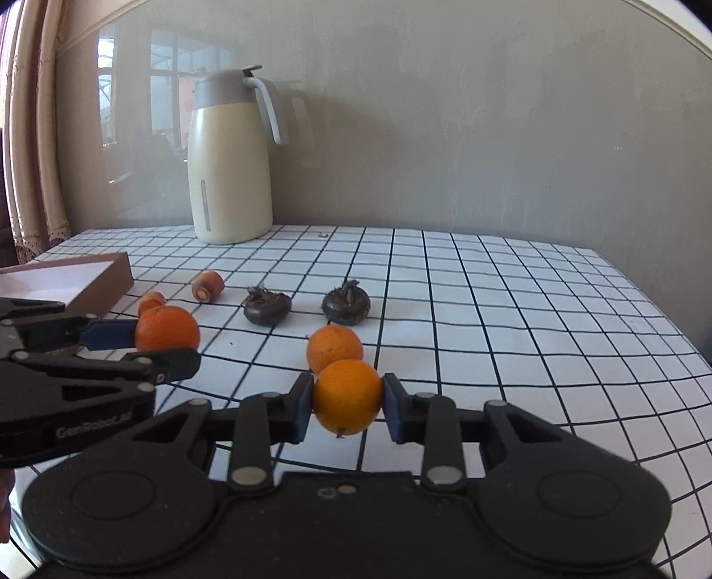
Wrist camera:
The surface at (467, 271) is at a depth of 39.4 cm.
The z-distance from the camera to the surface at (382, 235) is 51.3 cm.
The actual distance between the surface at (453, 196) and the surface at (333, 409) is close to 48.7 cm.
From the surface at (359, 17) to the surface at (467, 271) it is 44.9 cm.
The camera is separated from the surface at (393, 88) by 45.1 cm.
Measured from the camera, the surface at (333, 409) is 12.3 cm away.
